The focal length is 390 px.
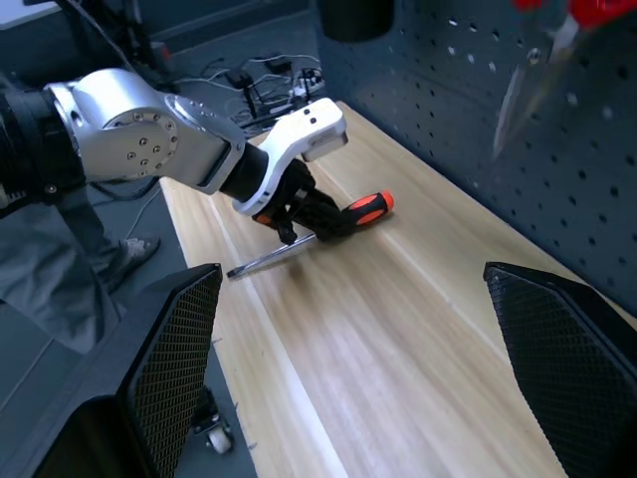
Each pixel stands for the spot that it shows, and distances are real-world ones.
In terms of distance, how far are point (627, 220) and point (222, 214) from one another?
0.380 m

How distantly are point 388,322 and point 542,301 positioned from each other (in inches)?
10.03

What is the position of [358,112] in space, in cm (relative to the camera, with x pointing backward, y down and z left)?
(-56.9, -18.3, -6.6)

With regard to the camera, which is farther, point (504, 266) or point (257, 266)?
point (257, 266)

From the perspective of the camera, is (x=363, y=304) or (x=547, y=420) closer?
(x=547, y=420)

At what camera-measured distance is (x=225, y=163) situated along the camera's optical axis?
12.02 inches

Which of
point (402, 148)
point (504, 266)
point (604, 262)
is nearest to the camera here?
point (504, 266)

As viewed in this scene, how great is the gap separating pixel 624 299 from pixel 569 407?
0.926 feet

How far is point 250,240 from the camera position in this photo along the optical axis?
0.429 meters

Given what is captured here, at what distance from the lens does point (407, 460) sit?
0.251m

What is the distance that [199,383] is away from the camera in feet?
0.274

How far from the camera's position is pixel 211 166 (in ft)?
1.001

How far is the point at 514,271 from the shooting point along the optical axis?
92mm

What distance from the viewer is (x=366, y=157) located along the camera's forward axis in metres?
0.488

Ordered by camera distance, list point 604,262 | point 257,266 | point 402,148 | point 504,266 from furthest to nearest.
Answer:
point 402,148 → point 257,266 → point 604,262 → point 504,266

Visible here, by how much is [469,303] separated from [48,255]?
0.945 m

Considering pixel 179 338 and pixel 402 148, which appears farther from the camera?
pixel 402 148

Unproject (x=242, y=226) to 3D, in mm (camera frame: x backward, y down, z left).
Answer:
(-447, -13, 81)

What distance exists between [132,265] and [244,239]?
3.576ft

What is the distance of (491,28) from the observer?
28.7cm

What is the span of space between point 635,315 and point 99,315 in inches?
42.91

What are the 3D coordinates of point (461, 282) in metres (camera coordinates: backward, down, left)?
(-0.337, 0.038, -0.127)

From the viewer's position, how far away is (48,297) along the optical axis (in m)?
0.918
